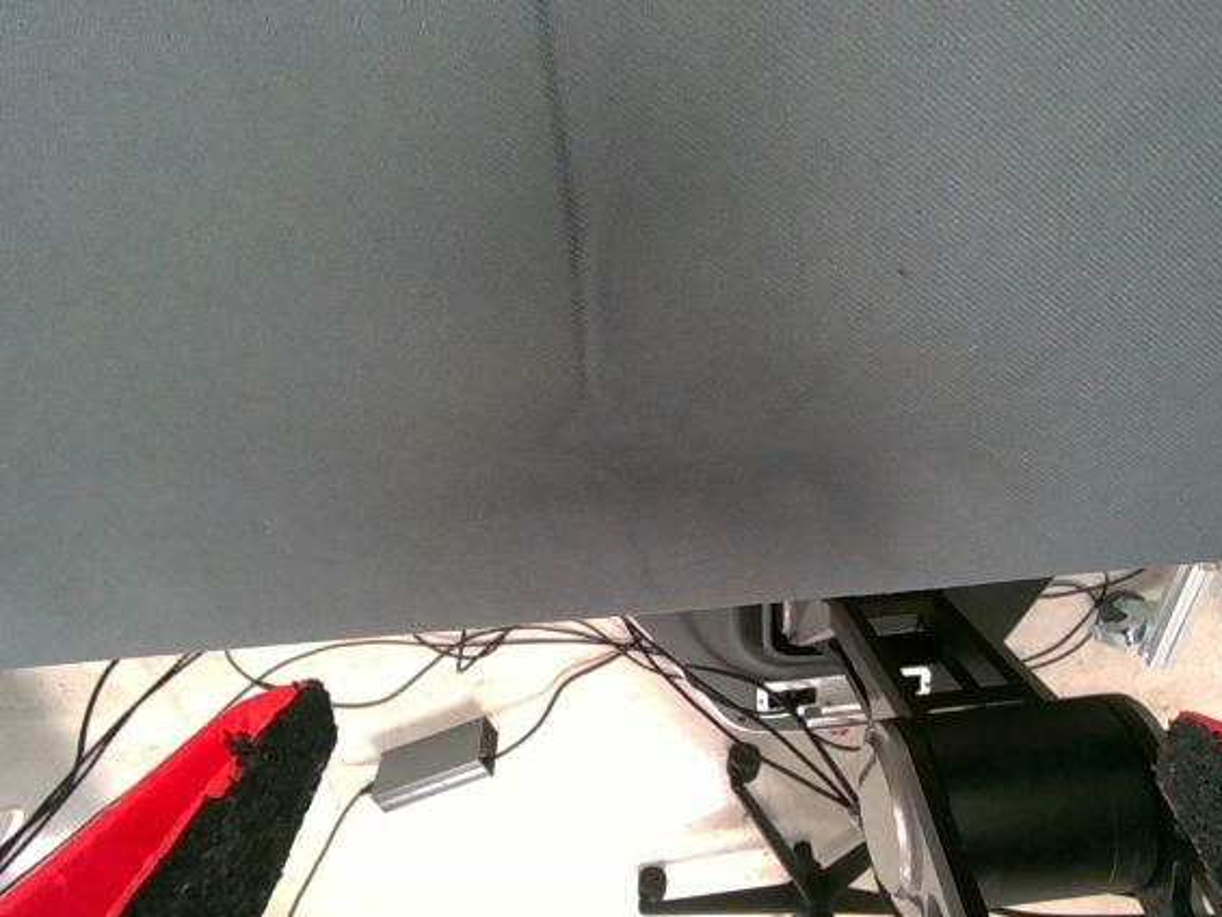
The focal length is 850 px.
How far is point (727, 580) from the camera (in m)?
0.218
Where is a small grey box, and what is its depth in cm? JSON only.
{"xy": [420, 768], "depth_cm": 139.6}
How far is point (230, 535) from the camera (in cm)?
19.8
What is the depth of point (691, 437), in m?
0.195
